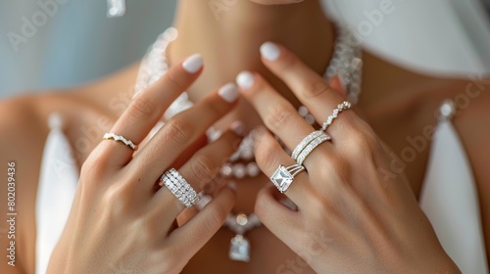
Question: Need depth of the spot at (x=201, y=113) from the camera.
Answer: That's 18.8in.

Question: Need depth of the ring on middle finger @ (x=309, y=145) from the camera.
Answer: That's 18.0in.

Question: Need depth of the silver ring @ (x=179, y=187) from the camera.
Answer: That's 17.9in.

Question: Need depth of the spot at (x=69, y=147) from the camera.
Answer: That's 22.0in.

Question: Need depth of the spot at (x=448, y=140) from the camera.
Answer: That's 21.7in.

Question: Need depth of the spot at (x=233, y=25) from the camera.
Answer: That's 19.8in.

